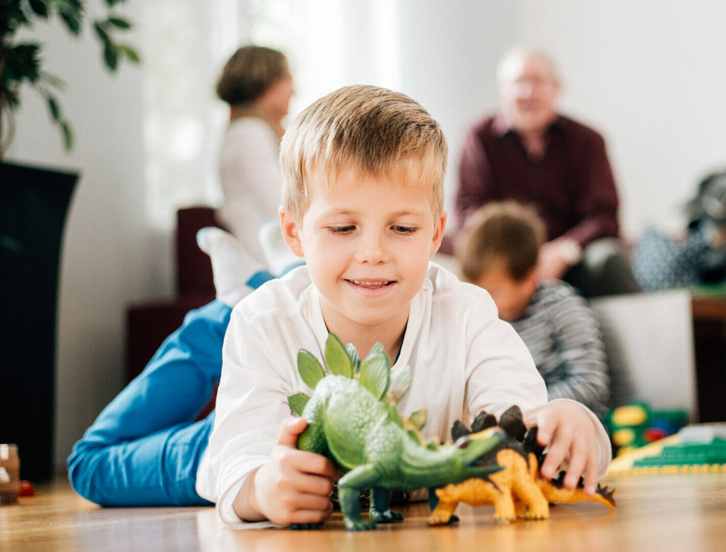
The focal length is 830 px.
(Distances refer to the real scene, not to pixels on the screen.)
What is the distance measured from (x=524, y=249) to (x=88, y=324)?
4.63 ft

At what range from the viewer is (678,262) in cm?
311

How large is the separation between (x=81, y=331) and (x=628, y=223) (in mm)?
2796

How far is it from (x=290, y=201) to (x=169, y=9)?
239cm

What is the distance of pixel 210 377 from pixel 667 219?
10.7 feet

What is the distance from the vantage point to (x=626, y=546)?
25.3 inches

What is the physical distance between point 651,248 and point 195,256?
1.69m

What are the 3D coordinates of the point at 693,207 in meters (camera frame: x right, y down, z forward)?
(1.34, -0.28, 3.36)

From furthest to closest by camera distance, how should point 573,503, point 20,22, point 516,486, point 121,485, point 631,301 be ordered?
point 631,301
point 20,22
point 121,485
point 573,503
point 516,486

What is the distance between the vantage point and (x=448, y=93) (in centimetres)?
418

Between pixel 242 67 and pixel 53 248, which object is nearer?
pixel 53 248

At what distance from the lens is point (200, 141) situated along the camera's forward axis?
127 inches

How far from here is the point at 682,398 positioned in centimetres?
214

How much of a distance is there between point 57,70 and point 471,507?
6.77ft

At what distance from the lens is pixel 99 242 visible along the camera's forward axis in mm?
2688

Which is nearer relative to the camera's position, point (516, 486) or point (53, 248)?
point (516, 486)

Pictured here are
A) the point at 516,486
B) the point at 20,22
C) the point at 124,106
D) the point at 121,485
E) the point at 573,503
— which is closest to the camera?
the point at 516,486

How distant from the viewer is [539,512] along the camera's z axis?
2.54ft

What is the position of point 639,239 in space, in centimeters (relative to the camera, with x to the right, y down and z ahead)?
(108, -14, 322)

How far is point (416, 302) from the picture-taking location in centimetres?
99

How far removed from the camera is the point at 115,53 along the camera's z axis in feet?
6.24

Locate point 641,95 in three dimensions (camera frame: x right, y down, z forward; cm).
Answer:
(142, -92, 421)

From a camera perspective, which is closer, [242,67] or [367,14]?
[242,67]
